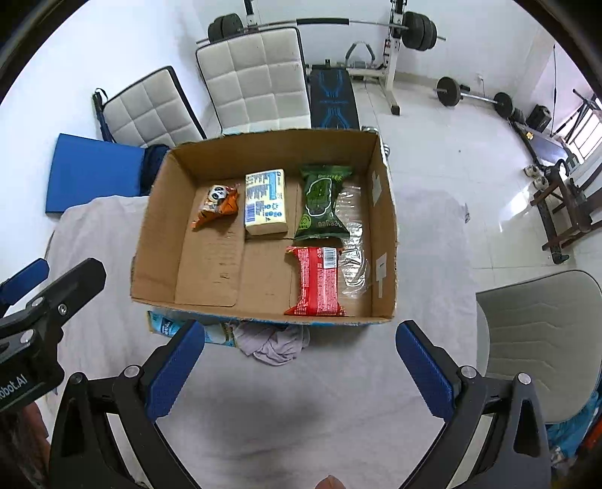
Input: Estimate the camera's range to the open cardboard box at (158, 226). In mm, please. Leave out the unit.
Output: 299
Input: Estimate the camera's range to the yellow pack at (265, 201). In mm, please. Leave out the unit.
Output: 319
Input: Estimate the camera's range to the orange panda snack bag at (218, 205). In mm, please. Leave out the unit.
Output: 318
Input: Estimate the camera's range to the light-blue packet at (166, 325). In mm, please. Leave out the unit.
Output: 311
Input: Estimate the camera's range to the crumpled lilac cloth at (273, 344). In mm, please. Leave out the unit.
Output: 288
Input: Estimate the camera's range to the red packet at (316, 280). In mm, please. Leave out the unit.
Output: 294
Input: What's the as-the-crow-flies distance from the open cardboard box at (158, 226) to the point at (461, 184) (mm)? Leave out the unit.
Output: 1499
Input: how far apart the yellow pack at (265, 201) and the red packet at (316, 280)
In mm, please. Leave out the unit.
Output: 131
